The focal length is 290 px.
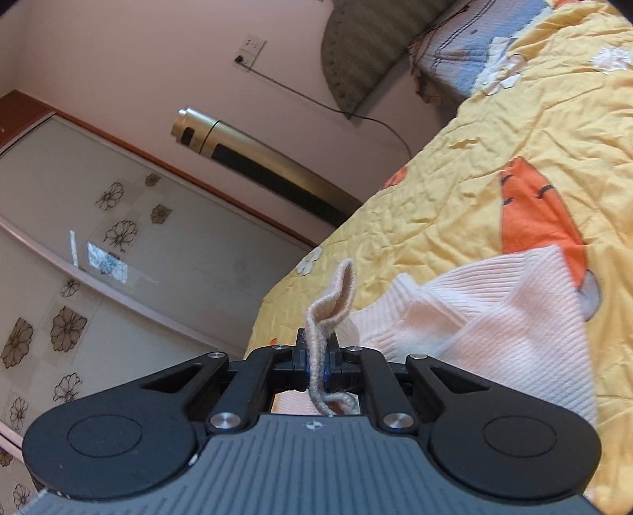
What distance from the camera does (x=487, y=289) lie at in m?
0.241

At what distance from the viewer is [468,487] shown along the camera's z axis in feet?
0.115

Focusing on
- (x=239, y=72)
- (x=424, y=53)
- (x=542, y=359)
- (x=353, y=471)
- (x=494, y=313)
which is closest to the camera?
(x=353, y=471)

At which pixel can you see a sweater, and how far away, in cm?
[332, 305], 13.4 cm

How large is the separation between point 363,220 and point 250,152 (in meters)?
0.485

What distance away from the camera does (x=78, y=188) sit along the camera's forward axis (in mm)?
1031

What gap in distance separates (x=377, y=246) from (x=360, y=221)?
4.71 inches

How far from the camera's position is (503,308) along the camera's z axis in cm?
21.5

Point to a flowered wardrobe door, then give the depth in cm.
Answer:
(99,258), 96.5 cm

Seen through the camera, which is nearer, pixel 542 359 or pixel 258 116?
pixel 542 359

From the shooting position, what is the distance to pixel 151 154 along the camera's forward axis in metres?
1.360

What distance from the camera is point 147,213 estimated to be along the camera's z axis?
1.209 metres

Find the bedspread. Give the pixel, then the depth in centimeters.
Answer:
(495, 159), 30.6 centimeters

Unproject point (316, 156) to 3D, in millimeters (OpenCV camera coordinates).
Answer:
(24, -501, 1301)

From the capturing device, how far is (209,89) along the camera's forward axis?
1105 millimetres

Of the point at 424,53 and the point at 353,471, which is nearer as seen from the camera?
the point at 353,471

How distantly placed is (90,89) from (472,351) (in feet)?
6.179

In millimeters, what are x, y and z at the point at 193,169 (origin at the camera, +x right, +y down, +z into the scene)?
(-626, -508, 1425)

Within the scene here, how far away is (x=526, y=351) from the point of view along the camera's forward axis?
0.176 metres

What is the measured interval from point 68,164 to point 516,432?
170.4 cm
